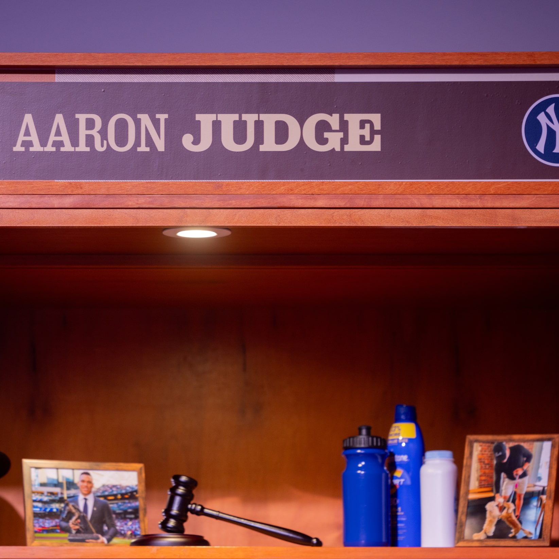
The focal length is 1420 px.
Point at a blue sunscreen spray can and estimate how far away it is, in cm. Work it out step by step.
Location: (406, 476)
Edge pixels: (405, 406), (407, 546)
Size in the image = √((407 - 405)² + (546 - 406)²) = 140 px
Actual size ≈ 22.5 cm
Distance = focal length × actual size / size in the image = 1420 × 22.5 / 140 = 228.2 cm
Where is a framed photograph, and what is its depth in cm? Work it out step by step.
Location: (83, 502)
Edge pixels: (24, 500), (145, 504)
Size in the image = √((145 - 24)² + (504 - 500)²) = 121 px
Actual size ≈ 19.8 cm
Distance = focal length × actual size / size in the image = 1420 × 19.8 / 121 = 232.4 cm
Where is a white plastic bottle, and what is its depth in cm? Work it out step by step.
Location: (438, 499)
Edge pixels: (437, 450), (438, 546)
Size in the image = √((438 - 437)² + (546 - 450)²) = 96 px
Actual size ≈ 15.2 cm
Distance = focal length × actual size / size in the image = 1420 × 15.2 / 96 = 224.8 cm
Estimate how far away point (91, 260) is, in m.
2.243
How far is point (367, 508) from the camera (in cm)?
222.6
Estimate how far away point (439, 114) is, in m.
2.076
